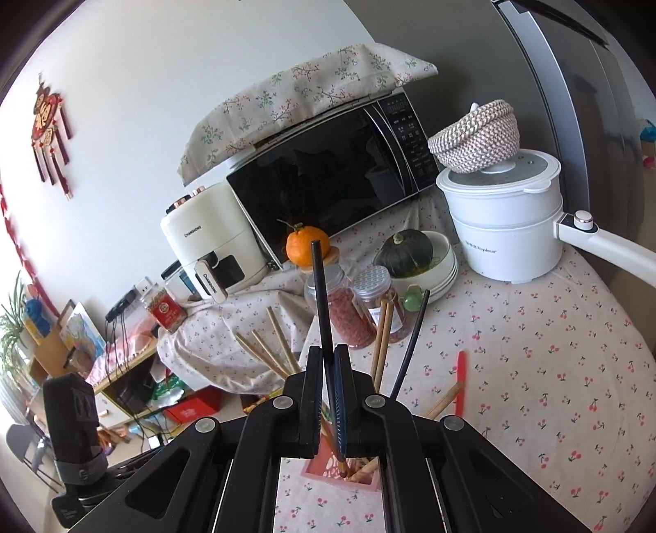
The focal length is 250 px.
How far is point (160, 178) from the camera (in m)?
0.697
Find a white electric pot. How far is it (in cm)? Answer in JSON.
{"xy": [511, 222], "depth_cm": 28.3}
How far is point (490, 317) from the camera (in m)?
0.336
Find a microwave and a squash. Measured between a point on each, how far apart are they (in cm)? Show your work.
Microwave: pixel (356, 160), depth ≈ 49.3 cm
Squash: pixel (297, 249), depth ≈ 45.1 cm
Offset across the image ≈ 23.5 cm
Depth offset = 49.3 - 45.1 = 4.2 cm
Distance = √(offset across the image² + depth offset²) = √(23.5² + 4.2²) = 23.9 cm
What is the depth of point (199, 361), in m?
0.651
